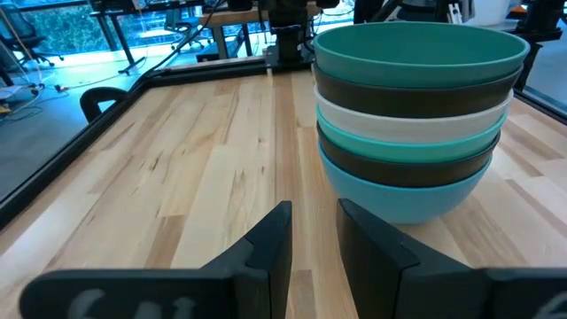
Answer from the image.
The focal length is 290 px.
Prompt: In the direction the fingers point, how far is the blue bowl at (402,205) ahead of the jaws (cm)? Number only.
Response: 9.7

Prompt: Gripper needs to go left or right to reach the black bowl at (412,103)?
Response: right

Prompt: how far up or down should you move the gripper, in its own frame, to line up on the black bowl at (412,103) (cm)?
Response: up 3.0

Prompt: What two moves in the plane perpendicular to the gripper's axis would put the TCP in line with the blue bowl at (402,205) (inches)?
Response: right 3.1, then down 1.9

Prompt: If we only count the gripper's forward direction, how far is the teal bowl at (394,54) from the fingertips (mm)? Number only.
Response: 204

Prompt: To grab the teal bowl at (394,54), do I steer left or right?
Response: right

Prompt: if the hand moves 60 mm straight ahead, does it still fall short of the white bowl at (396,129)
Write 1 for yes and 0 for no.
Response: 1

